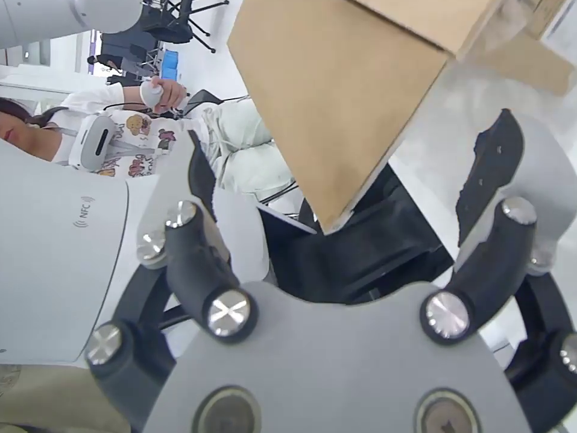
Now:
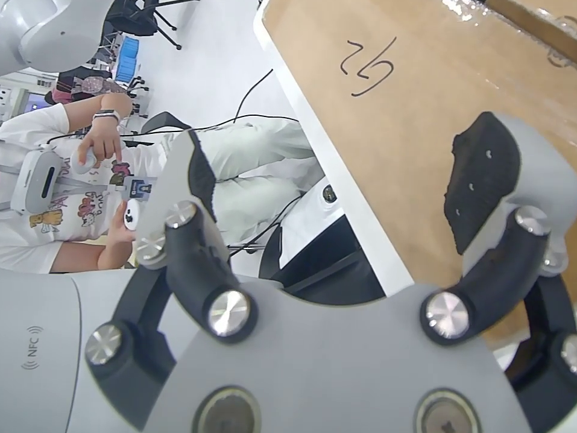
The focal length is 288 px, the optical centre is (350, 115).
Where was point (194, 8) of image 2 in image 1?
[224, 12]
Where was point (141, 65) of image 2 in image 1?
[181, 74]
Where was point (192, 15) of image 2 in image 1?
[223, 20]
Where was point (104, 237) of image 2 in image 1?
hidden
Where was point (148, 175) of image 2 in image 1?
hidden
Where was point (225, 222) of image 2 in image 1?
[260, 178]
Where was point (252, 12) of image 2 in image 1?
hidden
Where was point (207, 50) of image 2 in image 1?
hidden
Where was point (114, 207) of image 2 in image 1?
[162, 169]
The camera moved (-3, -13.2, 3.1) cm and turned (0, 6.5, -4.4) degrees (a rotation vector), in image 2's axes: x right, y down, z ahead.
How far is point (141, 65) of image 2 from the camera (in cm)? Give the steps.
Same point in image 1: (181, 74)
Lens distortion: small
Without the rotation = (181, 74) rotated by (0, -6.5, 4.4) degrees = (138, 56)
Parallax in y = 56 - 65 = -9 px, too small to triangulate
Estimated depth ≈ 359.7 cm
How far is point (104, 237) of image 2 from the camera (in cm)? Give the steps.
Same point in image 1: hidden, so can't triangulate
Estimated depth ≈ 71.1 cm
